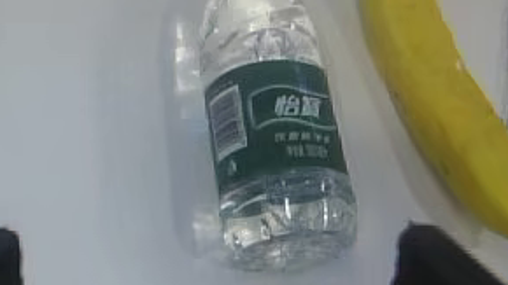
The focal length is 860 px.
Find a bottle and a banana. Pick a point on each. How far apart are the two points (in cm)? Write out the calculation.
Bottle: at (286, 196), depth ≈ 35.7 cm
Banana: at (454, 125), depth ≈ 40.9 cm
Difference across the image ≈ 8.9 cm
Depth difference = 40.9 - 35.7 = 5.2 cm
Straight-line distance = √(difference across the image² + depth difference²) = √(8.9² + 5.2²) = 10.3 cm
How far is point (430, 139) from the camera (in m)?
0.417
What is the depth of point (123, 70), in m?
0.442
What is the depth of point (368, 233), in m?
0.413
